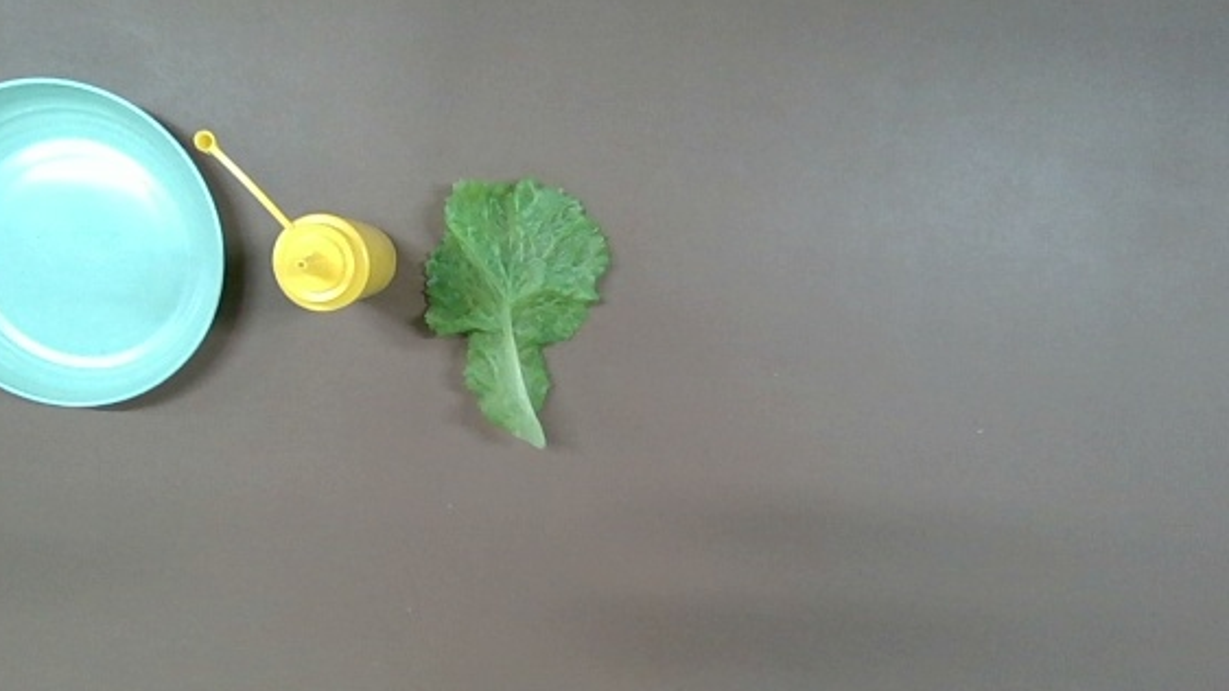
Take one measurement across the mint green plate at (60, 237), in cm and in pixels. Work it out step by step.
Actual span ≈ 19.8 cm
Edge pixels: (59, 79), (59, 403)
Apparent span = 403 - 79 = 324 px
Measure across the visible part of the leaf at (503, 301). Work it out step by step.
Actual span ≈ 14.1 cm
Edge pixels: (470, 391), (547, 186)
Apparent span = √((547 - 470)² + (391 - 186)²) = 219 px
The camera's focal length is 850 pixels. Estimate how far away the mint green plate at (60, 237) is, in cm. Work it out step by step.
Depth = focal length × actual span / apparent span = 850 × 19.8 / 324 = 51.9 cm
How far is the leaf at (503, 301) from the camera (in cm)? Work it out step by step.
Depth = focal length × actual span / apparent span = 850 × 14.1 / 219 = 54.7 cm
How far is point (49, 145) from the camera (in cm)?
52.6
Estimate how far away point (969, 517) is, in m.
0.613
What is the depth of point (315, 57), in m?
0.528
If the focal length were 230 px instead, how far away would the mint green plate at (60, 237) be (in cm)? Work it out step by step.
Depth = focal length × actual span / apparent span = 230 × 19.8 / 324 = 14.1 cm
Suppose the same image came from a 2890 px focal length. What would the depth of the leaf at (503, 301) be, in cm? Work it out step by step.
Depth = focal length × actual span / apparent span = 2890 × 14.1 / 219 = 186.1 cm
